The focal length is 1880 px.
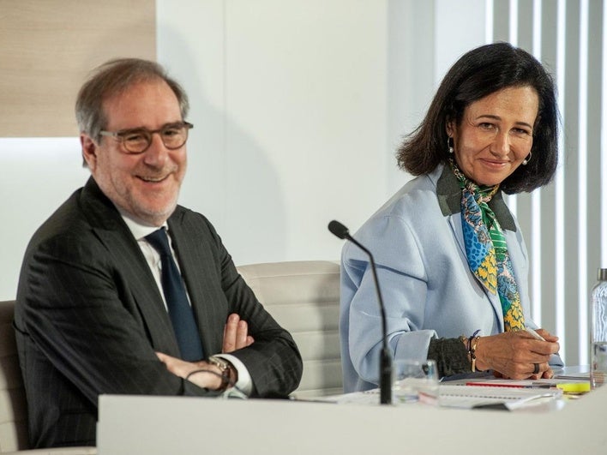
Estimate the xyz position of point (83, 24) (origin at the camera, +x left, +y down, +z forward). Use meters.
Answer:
(0.86, -0.80, 7.36)

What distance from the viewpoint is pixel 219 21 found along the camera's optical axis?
26.3ft

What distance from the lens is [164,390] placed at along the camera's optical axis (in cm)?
409

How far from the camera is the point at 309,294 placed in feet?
20.4

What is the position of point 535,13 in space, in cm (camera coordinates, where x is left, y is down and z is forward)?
(-110, -101, 886)

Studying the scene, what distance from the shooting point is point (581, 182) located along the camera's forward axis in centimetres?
894

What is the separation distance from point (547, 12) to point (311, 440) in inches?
240

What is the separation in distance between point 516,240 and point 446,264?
2.71ft

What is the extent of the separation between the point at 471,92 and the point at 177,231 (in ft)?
3.57

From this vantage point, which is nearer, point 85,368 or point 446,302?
point 85,368

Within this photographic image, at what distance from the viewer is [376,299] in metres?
5.14

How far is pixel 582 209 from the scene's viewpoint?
353 inches

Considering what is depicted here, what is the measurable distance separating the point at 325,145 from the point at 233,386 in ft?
14.0

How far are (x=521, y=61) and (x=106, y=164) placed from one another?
1.55 m

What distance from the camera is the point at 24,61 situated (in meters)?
7.19

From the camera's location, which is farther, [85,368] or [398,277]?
[398,277]

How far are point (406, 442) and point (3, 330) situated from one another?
184 centimetres

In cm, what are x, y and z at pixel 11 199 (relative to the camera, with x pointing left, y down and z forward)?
(115, -11, 738)

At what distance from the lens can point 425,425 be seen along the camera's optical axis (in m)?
2.91

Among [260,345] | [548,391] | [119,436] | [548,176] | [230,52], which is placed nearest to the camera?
[119,436]

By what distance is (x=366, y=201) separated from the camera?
8.86m

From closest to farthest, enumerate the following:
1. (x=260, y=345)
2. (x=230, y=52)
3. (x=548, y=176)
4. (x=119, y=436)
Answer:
(x=119, y=436)
(x=260, y=345)
(x=548, y=176)
(x=230, y=52)

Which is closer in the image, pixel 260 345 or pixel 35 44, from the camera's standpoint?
pixel 260 345
